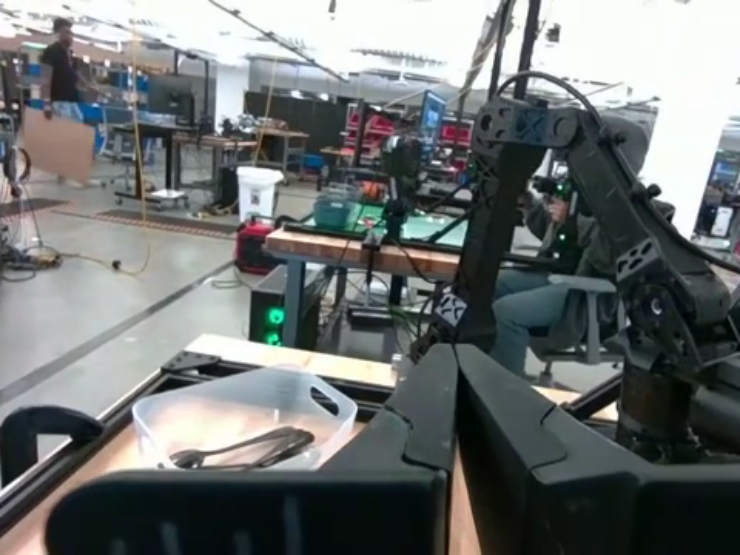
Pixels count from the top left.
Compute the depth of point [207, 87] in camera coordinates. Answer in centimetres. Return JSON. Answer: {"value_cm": 517}
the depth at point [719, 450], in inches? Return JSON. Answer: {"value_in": 14}
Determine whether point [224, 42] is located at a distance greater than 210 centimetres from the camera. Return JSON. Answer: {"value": true}
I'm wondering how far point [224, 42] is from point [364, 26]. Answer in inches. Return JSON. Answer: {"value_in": 56}
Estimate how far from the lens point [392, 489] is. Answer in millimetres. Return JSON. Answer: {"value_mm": 34}
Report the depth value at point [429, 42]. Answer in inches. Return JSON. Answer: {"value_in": 183}
